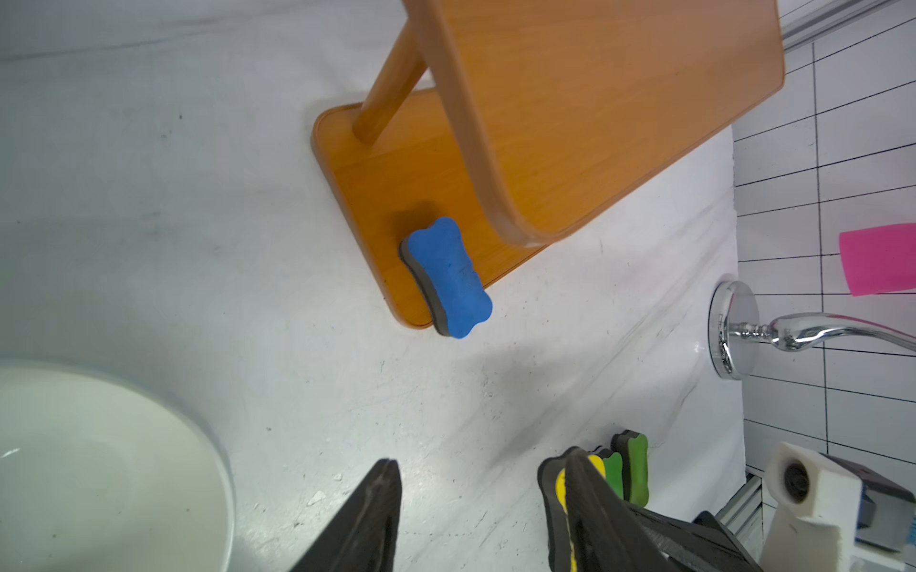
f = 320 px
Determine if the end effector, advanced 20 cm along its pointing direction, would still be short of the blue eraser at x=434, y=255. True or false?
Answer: false
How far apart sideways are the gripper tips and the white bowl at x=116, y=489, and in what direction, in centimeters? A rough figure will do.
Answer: 16 left
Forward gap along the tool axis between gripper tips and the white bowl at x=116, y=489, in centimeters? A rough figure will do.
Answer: 3
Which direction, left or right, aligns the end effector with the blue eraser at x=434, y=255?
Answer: left
